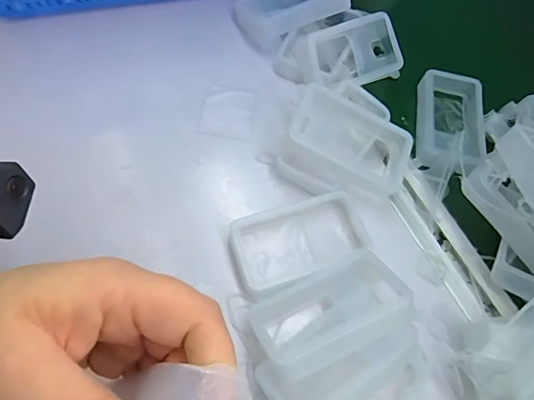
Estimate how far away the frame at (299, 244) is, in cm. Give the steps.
Edges: (236, 266), (355, 211)
Physical size ≈ 9.4 cm
Size in pixels = √((355 − 236)² + (266 − 211)²) = 131 px
Focal length ≈ 430 px
Depth = focal length × physical size ÷ size in pixels = 430 × 9.4 ÷ 131 = 30.9 cm
